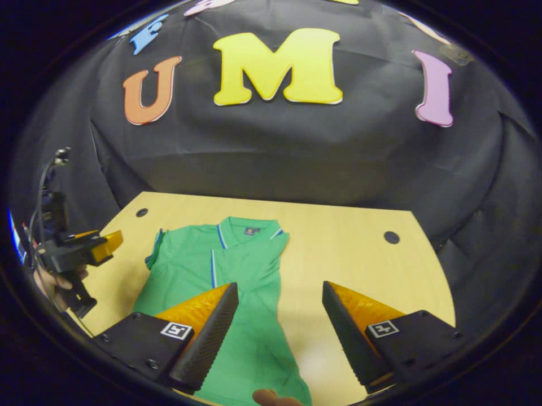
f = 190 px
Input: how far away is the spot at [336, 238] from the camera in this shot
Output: ~456 mm
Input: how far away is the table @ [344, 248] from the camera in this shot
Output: ~422 mm
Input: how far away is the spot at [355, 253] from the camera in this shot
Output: ~403 mm
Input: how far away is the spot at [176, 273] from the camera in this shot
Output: ~353 mm
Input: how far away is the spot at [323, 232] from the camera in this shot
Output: ~478 mm
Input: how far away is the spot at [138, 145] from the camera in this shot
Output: ~549 mm
